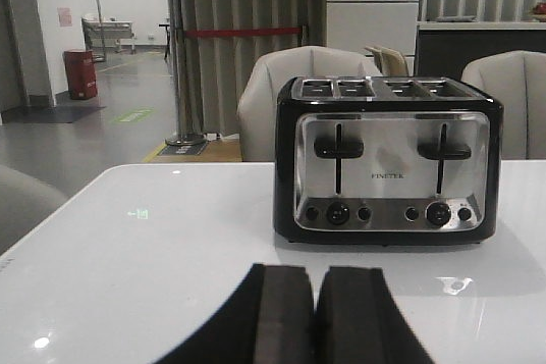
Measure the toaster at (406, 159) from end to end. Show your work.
Actual size ≈ 25.1 cm
Endpoints: (275, 158), (499, 161)
Apparent size = √((499 - 275)² + (161 - 158)²) = 224 px
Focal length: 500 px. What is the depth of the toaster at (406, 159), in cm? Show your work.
Distance from the camera = focal length · actual size / apparent size = 500 · 25.1 / 224 = 56.0 cm
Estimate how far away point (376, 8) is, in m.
3.173
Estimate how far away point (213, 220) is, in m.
0.673
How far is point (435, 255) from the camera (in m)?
0.581
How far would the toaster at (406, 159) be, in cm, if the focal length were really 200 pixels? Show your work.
Distance from the camera = focal length · actual size / apparent size = 200 · 25.1 / 224 = 22.4 cm
